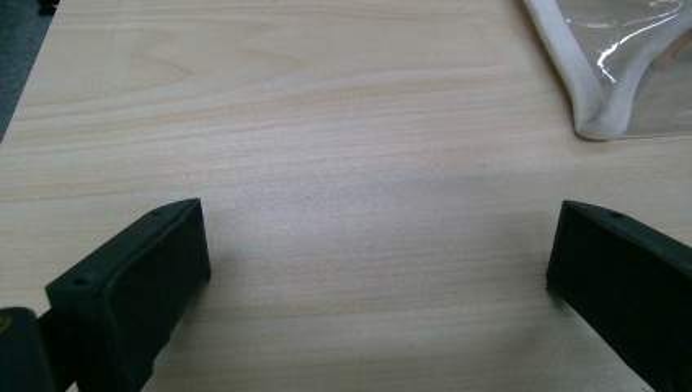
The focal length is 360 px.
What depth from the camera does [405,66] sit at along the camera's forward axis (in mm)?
134

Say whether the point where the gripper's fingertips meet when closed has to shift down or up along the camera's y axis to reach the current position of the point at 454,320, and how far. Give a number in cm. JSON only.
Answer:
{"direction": "down", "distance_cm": 2.6}

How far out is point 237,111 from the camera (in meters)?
0.125

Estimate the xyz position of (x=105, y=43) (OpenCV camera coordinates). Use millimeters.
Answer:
(-96, -61, 140)

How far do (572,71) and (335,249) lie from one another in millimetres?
112

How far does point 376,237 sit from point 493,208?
0.123 feet

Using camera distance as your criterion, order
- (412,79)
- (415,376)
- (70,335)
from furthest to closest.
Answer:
(412,79) > (415,376) > (70,335)

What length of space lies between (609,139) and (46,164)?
0.618 feet

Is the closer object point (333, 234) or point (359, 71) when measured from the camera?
point (333, 234)

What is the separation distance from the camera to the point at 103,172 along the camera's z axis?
114 mm

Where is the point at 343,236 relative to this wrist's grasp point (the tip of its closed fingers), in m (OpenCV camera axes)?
(-0.010, 0.004, -0.009)

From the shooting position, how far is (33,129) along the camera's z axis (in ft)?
0.399

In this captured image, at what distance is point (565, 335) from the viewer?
9.2 centimetres

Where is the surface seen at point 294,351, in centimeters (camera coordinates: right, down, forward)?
(-1.3, 4.0, 9.1)

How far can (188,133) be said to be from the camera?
12.1cm

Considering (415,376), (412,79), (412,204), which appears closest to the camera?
(415,376)

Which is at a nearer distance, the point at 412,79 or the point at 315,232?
the point at 315,232

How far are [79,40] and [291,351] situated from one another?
5.77 inches

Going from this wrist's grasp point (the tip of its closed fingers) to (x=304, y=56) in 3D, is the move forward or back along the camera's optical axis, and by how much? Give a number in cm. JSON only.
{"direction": "forward", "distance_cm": 2.2}

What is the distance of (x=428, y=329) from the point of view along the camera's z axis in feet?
0.305

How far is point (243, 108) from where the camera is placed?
125 mm

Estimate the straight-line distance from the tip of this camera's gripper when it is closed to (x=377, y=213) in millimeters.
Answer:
6

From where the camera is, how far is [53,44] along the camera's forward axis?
139mm

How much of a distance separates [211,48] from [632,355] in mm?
155

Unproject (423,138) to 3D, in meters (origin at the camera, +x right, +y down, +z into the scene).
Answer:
(0.026, -0.020, 0.120)

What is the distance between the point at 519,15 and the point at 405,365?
142mm

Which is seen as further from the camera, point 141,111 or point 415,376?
point 141,111
